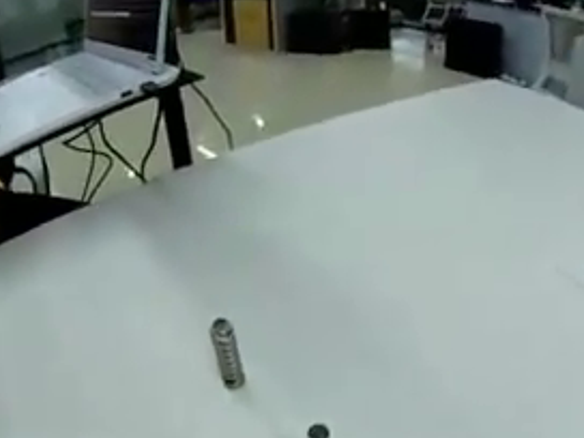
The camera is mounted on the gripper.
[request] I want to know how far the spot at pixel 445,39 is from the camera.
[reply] It's roughly 4278 millimetres from the lens.
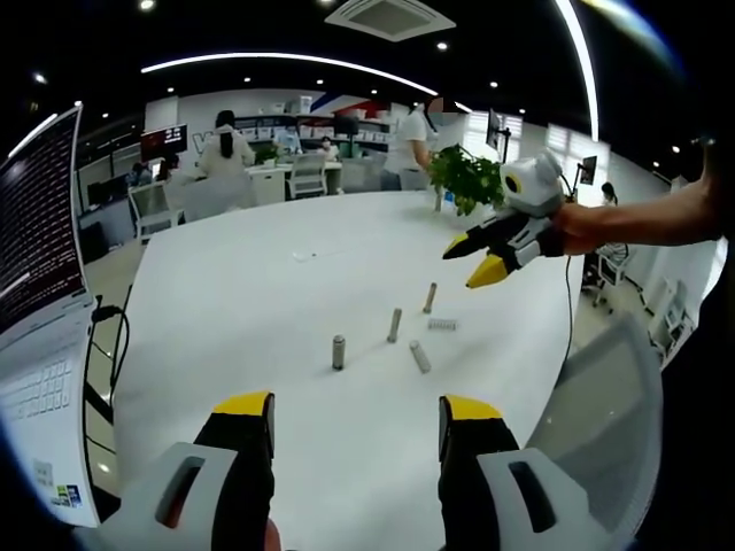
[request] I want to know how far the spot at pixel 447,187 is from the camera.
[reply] It's roughly 886 millimetres from the lens.
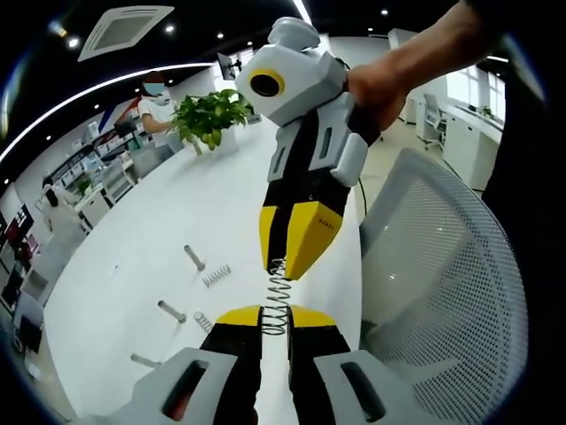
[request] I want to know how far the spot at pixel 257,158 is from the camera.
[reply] It's roughly 677 millimetres from the lens.
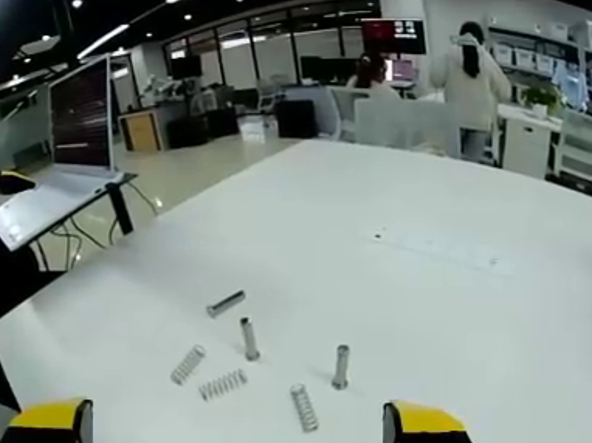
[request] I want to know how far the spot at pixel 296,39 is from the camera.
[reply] It's roughly 5440 millimetres from the lens.
